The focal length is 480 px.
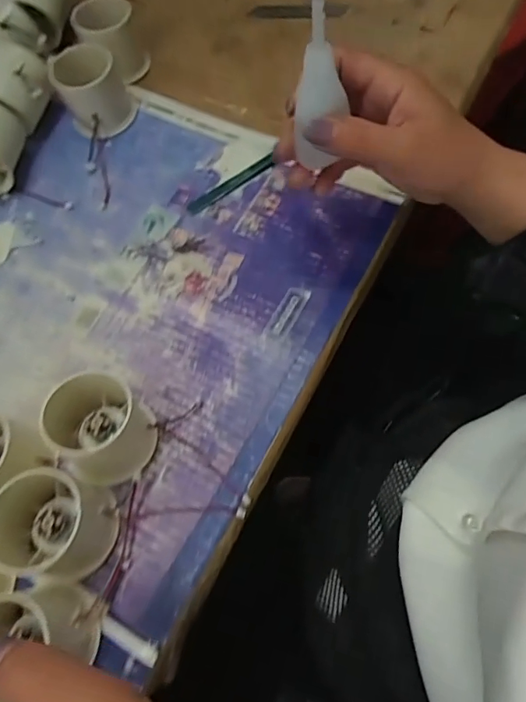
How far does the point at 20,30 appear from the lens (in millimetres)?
412

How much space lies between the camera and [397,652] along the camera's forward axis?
0.361 m

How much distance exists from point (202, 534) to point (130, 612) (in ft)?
0.185

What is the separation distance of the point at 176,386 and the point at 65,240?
0.158m

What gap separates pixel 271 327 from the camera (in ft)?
1.121

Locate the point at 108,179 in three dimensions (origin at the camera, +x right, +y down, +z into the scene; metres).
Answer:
(-0.128, -0.143, 0.402)

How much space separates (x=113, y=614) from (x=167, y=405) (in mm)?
123

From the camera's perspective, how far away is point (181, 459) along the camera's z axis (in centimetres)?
31.5

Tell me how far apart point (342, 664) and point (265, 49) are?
52.4 cm

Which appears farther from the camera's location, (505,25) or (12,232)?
(505,25)

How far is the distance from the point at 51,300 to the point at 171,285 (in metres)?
0.091

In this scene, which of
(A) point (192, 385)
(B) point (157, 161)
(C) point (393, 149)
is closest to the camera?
(C) point (393, 149)

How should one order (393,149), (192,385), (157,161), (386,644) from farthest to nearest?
(157,161)
(386,644)
(192,385)
(393,149)

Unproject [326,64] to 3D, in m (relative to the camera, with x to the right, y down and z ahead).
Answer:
(0.033, -0.147, 0.241)

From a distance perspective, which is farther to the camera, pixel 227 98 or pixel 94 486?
pixel 227 98

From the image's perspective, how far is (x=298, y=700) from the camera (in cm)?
33.4

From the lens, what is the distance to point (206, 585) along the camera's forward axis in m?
0.291

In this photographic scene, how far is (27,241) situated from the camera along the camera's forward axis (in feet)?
1.274

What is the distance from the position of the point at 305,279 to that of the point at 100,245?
16.6cm

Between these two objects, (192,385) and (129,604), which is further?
(192,385)

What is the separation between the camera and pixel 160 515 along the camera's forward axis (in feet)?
0.996

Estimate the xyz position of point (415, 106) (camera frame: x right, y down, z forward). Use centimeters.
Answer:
(8.5, -13.6, 26.1)

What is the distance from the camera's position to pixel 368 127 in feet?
0.848
